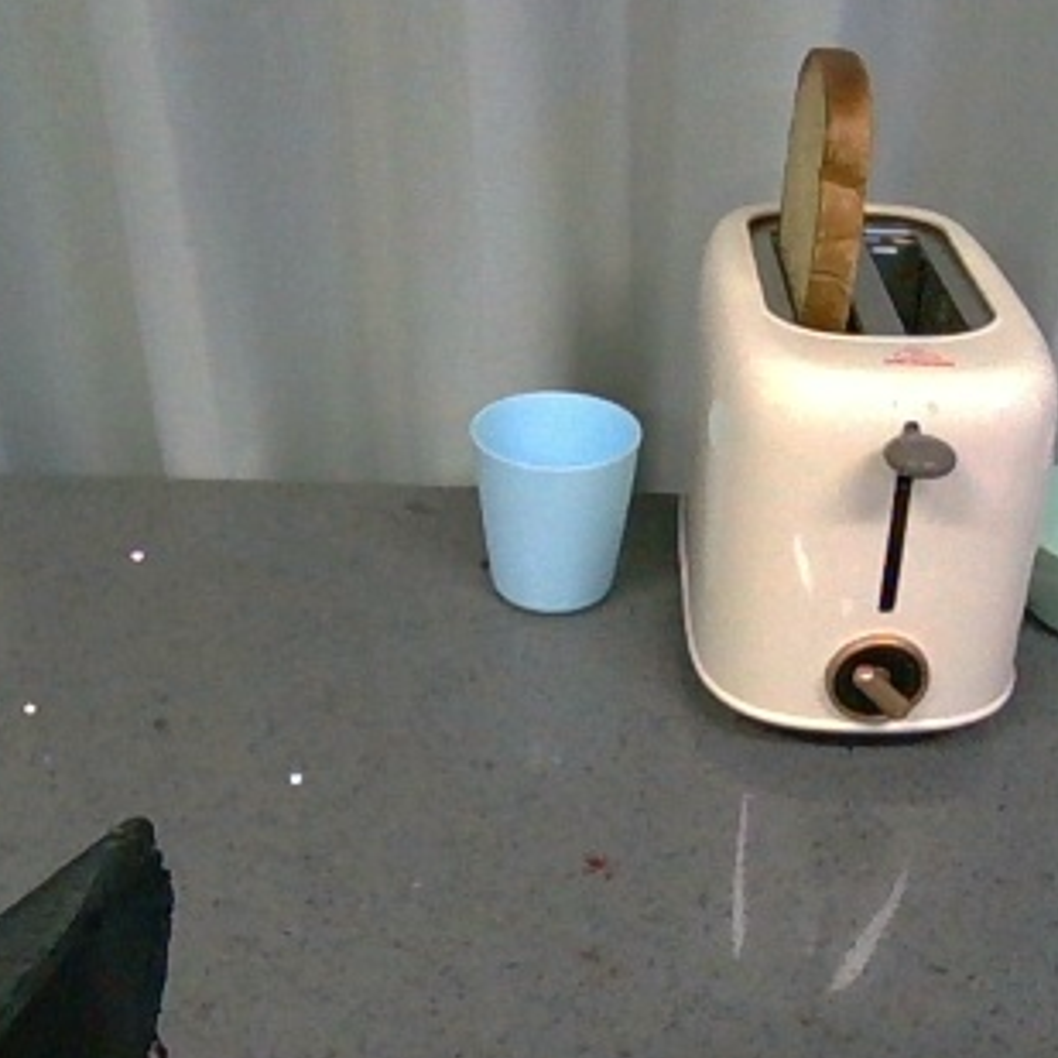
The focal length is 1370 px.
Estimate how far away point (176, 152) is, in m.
0.640
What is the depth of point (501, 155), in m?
0.641
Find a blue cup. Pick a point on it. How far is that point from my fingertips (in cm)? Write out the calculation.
Where the fingertips would meet: pixel (724, 872), depth: about 10.2 cm
Blue cup: pixel (556, 549), depth: about 61.3 cm
Forward = object depth - fingertip depth = 61.3 - 10.2 = 51.1 cm
Right of the fingertips: about -3.1 cm
Down from the fingertips: about -3.7 cm
Total distance = sqrt(forward^2 + right^2 + down^2) = sqrt(51.1^2 + (-3.1)^2 + (-3.7)^2) = 51.3 cm
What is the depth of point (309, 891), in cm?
48.1
